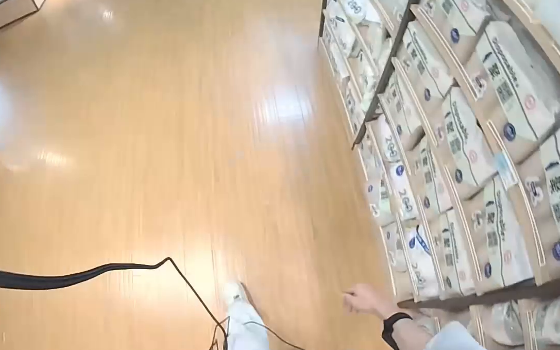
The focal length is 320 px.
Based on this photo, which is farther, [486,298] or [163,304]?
[163,304]

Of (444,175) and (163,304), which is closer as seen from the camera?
(444,175)

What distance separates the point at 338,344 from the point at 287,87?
1.513 meters

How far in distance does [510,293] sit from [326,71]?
177.3 centimetres

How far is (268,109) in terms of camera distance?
193.7 cm

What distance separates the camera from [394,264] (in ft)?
4.316

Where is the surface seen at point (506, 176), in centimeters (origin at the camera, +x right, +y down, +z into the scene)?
(50.9, 1.4, 58.0)

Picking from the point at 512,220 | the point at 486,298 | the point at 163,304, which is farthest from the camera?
the point at 163,304

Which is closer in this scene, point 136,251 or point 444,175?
point 444,175

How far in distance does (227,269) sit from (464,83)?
129.9 centimetres

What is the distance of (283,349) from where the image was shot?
135.6 centimetres

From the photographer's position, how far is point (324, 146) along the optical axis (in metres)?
1.825

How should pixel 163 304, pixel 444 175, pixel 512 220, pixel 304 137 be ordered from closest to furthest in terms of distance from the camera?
pixel 512 220 → pixel 444 175 → pixel 163 304 → pixel 304 137

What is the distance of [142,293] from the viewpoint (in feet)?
4.840

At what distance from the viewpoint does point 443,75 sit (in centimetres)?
79.7

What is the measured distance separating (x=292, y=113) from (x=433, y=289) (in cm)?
129.9

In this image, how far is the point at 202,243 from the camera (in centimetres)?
155.0

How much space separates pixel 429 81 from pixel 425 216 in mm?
453

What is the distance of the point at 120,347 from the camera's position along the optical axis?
1.298 metres

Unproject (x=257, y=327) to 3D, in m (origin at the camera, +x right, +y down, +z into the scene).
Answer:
(-0.082, 0.586, 1.116)

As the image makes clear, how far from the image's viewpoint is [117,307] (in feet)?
4.653

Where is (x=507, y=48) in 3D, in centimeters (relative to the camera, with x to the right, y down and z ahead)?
(49.5, -25.9, 51.5)

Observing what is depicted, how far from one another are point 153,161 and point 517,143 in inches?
68.81
